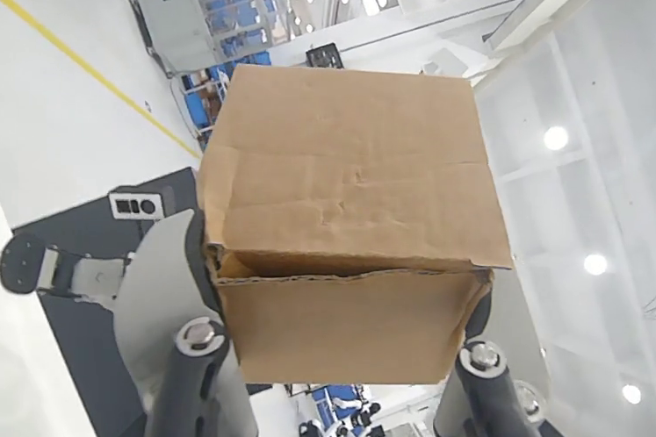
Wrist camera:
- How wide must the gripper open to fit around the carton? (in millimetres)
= 72
